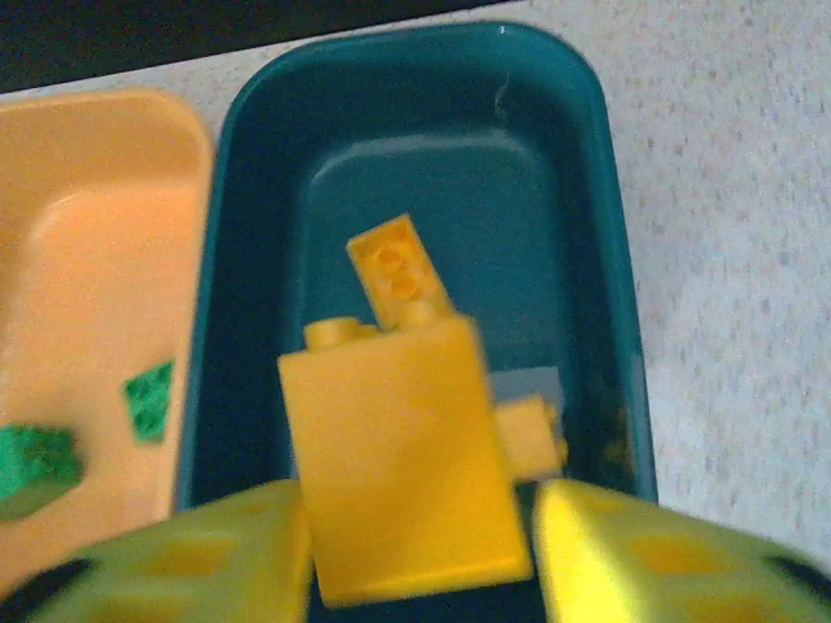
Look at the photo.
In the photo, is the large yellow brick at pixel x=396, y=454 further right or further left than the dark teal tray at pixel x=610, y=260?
Left

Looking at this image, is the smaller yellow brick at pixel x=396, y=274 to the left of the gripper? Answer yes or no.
Yes

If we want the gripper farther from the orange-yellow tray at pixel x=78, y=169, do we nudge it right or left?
Right

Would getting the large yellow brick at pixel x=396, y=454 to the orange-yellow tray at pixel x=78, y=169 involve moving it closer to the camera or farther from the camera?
Farther

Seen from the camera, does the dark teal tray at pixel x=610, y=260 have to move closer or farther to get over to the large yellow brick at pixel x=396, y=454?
Closer

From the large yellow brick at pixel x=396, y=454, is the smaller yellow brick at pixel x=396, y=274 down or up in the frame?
Up

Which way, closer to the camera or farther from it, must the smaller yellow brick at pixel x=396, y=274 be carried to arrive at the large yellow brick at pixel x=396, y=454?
Closer

